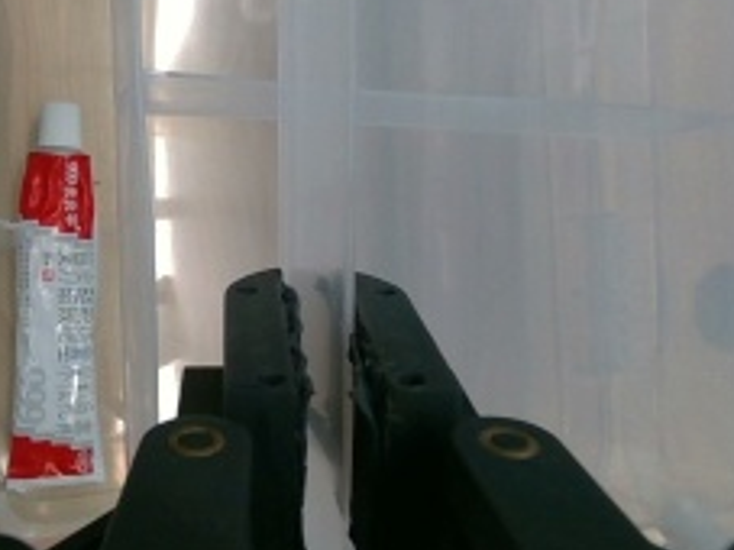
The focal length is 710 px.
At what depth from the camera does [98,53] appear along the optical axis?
0.253m

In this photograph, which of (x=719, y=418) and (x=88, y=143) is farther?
(x=719, y=418)

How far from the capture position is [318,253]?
0.395 feet

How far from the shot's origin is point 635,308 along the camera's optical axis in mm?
257

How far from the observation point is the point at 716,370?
276 mm

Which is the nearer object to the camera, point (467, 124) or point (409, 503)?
point (409, 503)

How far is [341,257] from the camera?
0.390 feet

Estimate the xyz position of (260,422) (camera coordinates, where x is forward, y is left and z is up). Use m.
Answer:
(0.079, 0.012, -0.017)

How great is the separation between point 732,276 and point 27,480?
0.259 metres

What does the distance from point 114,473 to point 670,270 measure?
211 mm

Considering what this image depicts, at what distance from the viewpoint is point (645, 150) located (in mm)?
256

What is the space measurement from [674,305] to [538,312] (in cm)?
5.7

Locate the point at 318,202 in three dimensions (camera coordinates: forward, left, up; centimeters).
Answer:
(12.3, 0.9, 1.3)

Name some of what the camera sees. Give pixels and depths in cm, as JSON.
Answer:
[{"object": "red-and-white tube", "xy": [53, 318], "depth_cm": 22.3}, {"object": "inner tray", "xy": [535, 221], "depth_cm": 23.5}]

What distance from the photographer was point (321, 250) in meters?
0.120

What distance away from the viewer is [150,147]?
0.263 metres

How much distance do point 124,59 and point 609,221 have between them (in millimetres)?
183

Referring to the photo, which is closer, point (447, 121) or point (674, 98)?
point (447, 121)
